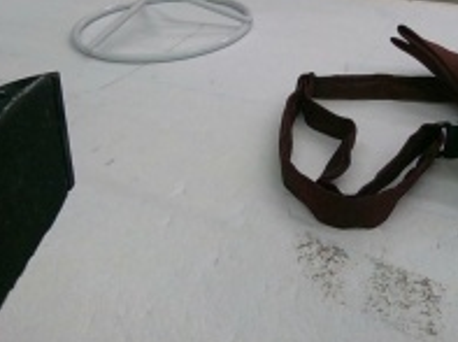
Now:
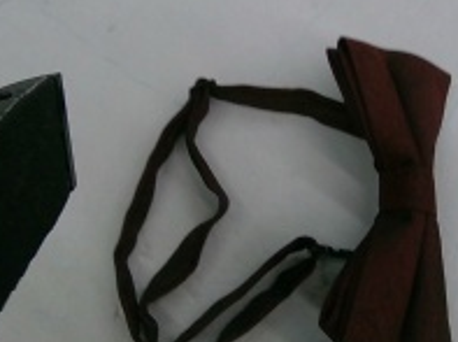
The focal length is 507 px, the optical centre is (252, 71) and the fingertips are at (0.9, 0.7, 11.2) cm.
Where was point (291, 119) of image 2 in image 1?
[375, 103]
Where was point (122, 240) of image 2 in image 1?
[283, 154]
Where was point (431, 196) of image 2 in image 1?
out of view
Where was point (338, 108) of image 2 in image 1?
[410, 81]
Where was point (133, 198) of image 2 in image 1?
[279, 137]
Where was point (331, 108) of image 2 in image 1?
[404, 83]
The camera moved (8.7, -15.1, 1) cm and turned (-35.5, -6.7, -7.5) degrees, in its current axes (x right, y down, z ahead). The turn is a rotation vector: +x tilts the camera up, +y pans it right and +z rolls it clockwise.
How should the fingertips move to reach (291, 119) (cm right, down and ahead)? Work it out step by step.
Match in image 1: (375, 103)
Lens distortion: small
Without the rotation = (375, 103) rotated by (35.5, 6.7, 7.5) degrees = (486, -224)
Shift in y = -224 - 119 = -343 px
Pixels from centre = -224 - 71 = -295 px
Depth = (focal length · move down - pixels from centre · move ahead) / shift = (507 · (-15.1) - (-295) · 1) / (-343) = (-7655.7 - (-295)) / (-343) = -7360.7 / (-343) = 21.5 cm
Right of the camera = (x - centre x) · depth / focal length = (291 - 252) · 21.5 / 507 = 1.7 cm
Down from the camera = (y - centre y) · depth / focal length = (119 - 71) · 21.5 / 507 = 2.0 cm
Offset = (right, down, depth) - fingertips = (1.7, 2.0, 21.5) - (0.9, 0.7, 11.2) = (0.8, 1.3, 10.3) cm
Would the fingertips close on that exact spot? no
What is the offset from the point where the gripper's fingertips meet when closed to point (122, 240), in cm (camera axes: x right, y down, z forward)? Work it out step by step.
Match in image 1: (283, 154)
Lens distortion: small
Without the rotation = (283, 154) rotated by (35.5, 6.7, 7.5) degrees = (361, -171)
Shift in y = -171 - 240 = -411 px
Pixels from centre = -171 - 71 = -242 px
Depth = (focal length · move down - pixels from centre · move ahead) / shift = (507 · (-15.1) - (-242) · 1) / (-411) = (-7655.7 - (-242)) / (-411) = -7413.7 / (-411) = 18.0 cm
Right of the camera = (x - centre x) · depth / focal length = (122 - 252) · 18.0 / 507 = -4.6 cm
Down from the camera = (y - centre y) · depth / focal length = (240 - 71) · 18.0 / 507 = 6.0 cm
Offset = (right, down, depth) - fingertips = (-4.6, 6.0, 18.0) - (0.9, 0.7, 11.2) = (-5.5, 5.3, 6.8) cm
Would the fingertips close on that exact spot? no
